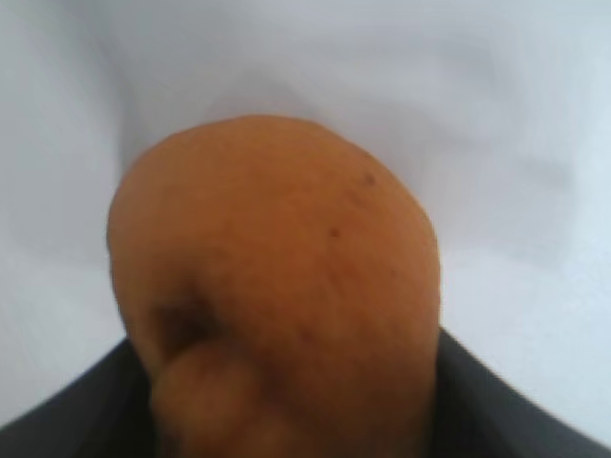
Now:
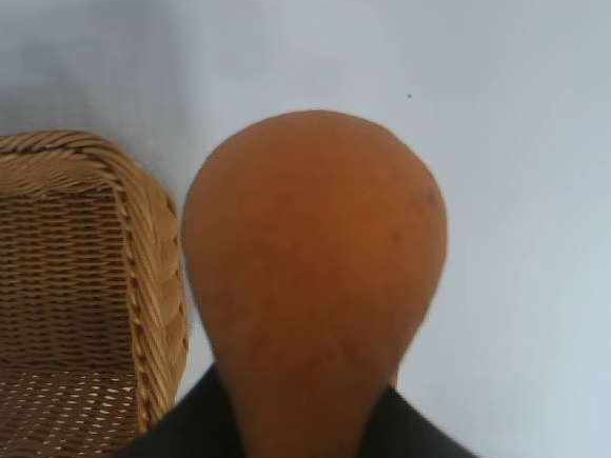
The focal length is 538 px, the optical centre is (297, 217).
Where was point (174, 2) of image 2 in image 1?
out of view
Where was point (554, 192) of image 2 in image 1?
out of view
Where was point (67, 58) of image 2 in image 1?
out of view
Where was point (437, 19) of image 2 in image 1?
out of view
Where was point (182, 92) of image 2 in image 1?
out of view
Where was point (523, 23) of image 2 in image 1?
out of view
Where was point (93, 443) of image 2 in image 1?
out of view
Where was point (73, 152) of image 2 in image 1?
out of view
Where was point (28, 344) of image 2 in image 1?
out of view
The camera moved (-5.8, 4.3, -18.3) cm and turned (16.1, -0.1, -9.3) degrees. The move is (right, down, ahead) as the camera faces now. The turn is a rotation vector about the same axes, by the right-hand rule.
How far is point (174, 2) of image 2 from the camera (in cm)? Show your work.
In image 1: out of view, so can't triangulate
Estimated depth ≈ 33.4 cm
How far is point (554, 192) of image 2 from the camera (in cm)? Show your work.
In image 1: out of view, so can't triangulate
Estimated depth ≈ 30.5 cm
